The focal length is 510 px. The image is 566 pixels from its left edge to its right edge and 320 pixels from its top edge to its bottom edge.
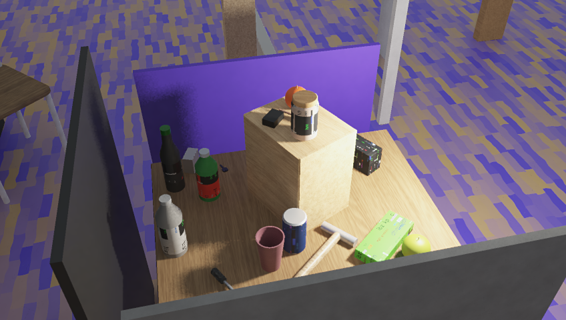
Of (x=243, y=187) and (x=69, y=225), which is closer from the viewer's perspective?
(x=69, y=225)

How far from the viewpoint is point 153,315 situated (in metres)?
0.824

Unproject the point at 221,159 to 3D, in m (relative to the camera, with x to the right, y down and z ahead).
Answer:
(-0.209, -0.001, 1.737)

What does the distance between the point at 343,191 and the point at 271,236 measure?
26.9 cm

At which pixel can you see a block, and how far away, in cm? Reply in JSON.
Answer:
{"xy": [273, 118], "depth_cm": 138.9}

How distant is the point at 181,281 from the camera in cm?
135.7

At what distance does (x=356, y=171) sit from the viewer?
169.2 centimetres

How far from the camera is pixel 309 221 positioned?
57.89 inches

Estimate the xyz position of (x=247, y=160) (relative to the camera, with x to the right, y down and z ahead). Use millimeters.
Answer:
(-104, 1, 1532)

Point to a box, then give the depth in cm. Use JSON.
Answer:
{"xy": [190, 160], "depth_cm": 164.5}

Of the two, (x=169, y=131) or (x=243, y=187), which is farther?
(x=243, y=187)

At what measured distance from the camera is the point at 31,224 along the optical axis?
242.4cm

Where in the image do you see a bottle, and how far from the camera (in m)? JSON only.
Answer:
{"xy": [171, 228], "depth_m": 1.339}

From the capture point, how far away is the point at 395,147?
1.785 meters

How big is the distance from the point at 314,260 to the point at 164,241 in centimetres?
40.5

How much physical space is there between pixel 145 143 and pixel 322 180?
1743 mm

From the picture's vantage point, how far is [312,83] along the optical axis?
1.869m

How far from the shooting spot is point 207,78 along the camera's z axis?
5.770 ft

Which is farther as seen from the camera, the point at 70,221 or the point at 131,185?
the point at 131,185

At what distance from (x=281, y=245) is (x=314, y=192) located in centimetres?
18.5
